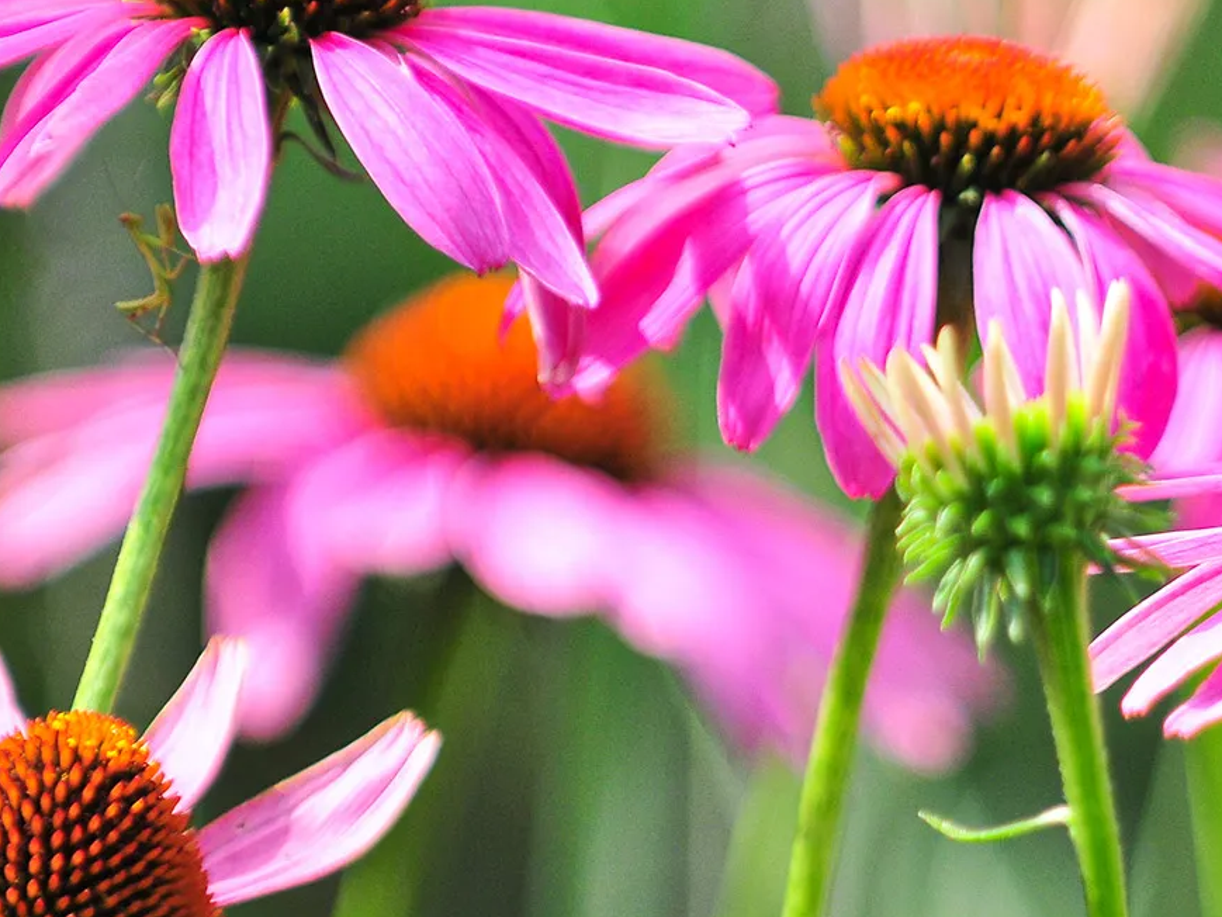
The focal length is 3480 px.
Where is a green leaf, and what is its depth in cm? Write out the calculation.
Pixel: (997, 831)
Opposite edges: (931, 830), (1068, 819)
Apparent size = sqrt((1068 - 931)^2 + (830 - 819)^2) = 137 px
Physical size: about 1.1 cm
Distance from the camera = focal length * physical size / apparent size = 3480 * 1.1 / 137 = 27.9 cm
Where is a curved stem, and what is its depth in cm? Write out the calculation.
Pixel: (162, 485)
Opposite edges: (92, 708), (232, 258)
Apparent size = sqrt((232 - 92)^2 + (708 - 258)^2) = 471 px
Physical size: about 4.2 cm
Distance from the camera = focal length * physical size / apparent size = 3480 * 4.2 / 471 = 31.0 cm
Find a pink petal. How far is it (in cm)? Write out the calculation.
Pixel: (599, 73)
Opposite edges: (408, 30), (767, 111)
Apparent size = sqrt((767 - 408)^2 + (111 - 30)^2) = 368 px
Physical size: about 3.7 cm
Distance from the camera = focal length * physical size / apparent size = 3480 * 3.7 / 368 = 35.0 cm
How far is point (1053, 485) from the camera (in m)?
0.28
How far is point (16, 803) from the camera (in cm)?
31.1
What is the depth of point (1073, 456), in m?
0.28
